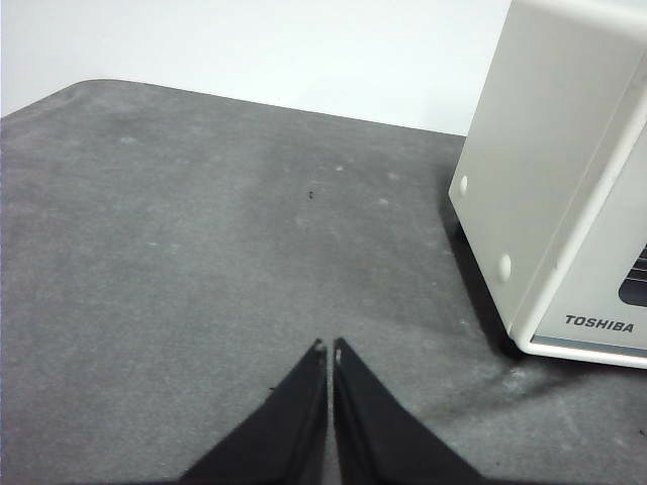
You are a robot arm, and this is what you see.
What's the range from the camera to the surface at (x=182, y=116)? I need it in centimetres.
In this image, the depth of the surface at (x=182, y=116) is roughly 59.5 centimetres.
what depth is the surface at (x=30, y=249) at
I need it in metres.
Measured from the camera, the surface at (x=30, y=249) is 0.325 metres away.
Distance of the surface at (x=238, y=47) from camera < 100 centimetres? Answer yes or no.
yes
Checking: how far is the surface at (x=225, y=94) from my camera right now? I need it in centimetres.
The camera sees the surface at (x=225, y=94) at a depth of 68.5 centimetres.
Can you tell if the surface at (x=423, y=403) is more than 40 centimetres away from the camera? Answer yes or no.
no
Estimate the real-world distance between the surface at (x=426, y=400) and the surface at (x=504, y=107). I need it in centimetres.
Between the surface at (x=426, y=400) and the surface at (x=504, y=107), the distance is 21.7 centimetres.
